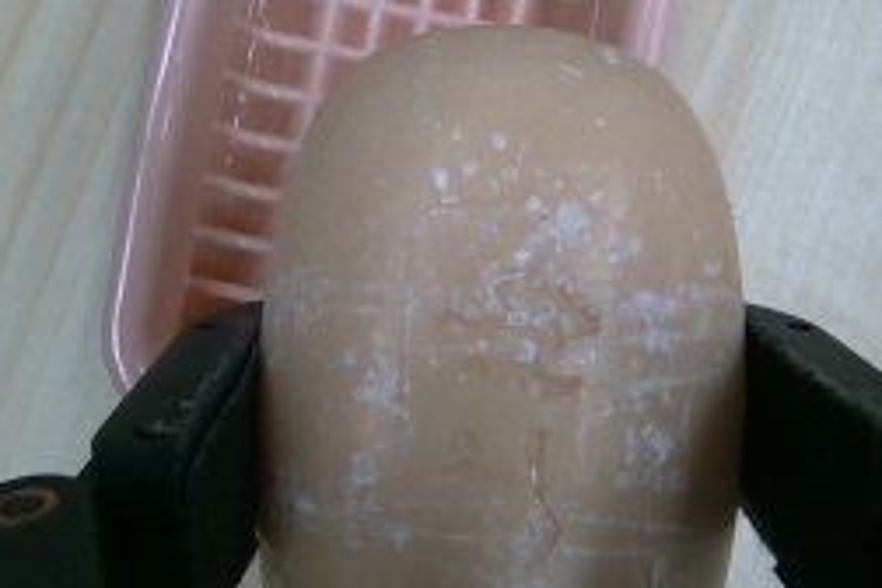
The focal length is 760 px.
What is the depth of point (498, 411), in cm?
7.4
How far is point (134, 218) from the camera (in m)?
0.138
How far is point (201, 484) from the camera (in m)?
0.070
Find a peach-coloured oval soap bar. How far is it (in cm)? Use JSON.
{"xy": [502, 320], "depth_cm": 7.4}
